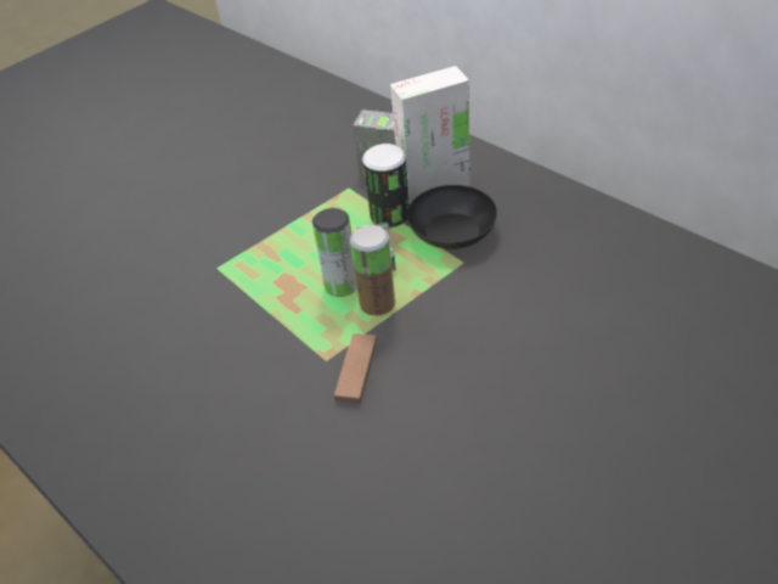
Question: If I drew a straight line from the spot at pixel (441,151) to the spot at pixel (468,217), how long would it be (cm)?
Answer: 11.3 centimetres

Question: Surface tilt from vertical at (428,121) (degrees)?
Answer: 0 degrees

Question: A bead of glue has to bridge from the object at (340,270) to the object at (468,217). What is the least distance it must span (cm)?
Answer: 10.8 centimetres

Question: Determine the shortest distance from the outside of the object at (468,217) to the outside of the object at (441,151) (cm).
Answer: 2.1 centimetres

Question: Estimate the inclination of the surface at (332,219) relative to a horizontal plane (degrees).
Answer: 0 degrees

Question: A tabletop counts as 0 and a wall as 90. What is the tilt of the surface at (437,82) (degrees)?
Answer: 2 degrees

